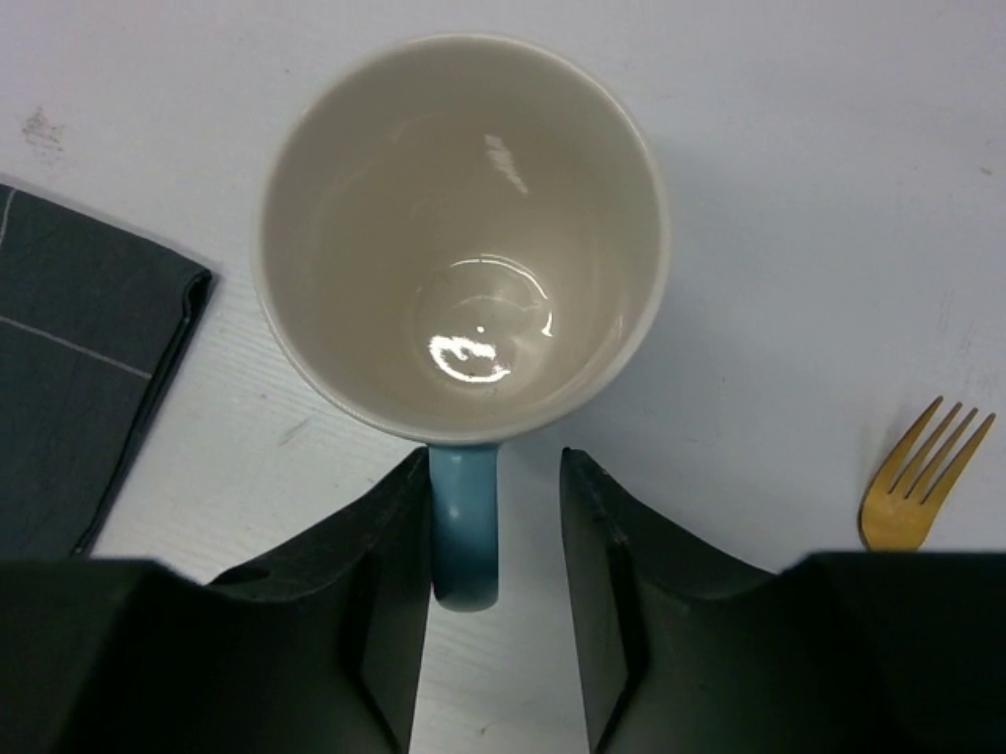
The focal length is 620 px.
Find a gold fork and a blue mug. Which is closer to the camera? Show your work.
Gold fork: pixel (920, 472), depth ≈ 20.8 cm
Blue mug: pixel (464, 237), depth ≈ 17.4 cm
Compare the depths: 17.4 < 20.8
Closer: blue mug
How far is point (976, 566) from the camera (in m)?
0.03
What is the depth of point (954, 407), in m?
0.21
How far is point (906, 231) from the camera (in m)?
0.22
